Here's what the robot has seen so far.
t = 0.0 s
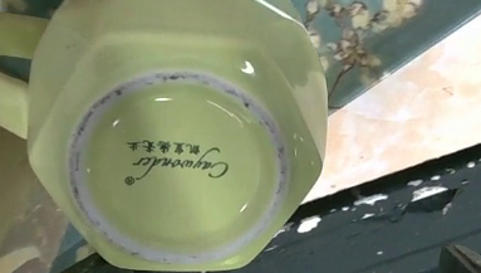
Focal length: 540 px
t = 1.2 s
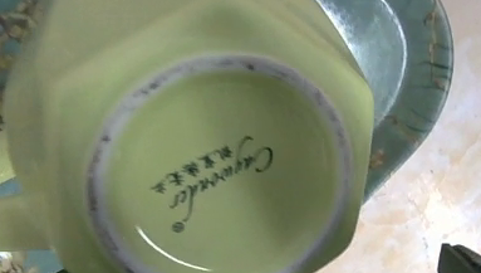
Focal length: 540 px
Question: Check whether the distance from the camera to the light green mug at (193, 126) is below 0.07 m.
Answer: no

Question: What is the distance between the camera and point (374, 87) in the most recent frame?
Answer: 0.222 m

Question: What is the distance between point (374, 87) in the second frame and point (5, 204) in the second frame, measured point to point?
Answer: 0.153 m

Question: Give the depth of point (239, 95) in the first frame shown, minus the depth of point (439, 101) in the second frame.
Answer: -0.124 m

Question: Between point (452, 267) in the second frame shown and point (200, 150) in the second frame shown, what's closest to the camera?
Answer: point (200, 150) in the second frame shown

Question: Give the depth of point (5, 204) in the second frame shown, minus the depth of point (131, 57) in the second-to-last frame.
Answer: 0.028 m

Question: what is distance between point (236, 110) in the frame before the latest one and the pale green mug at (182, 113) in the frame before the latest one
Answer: 0.009 m

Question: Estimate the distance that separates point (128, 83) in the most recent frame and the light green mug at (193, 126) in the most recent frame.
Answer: 0.012 m

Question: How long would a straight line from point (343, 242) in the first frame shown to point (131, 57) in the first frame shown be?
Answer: 0.204 m

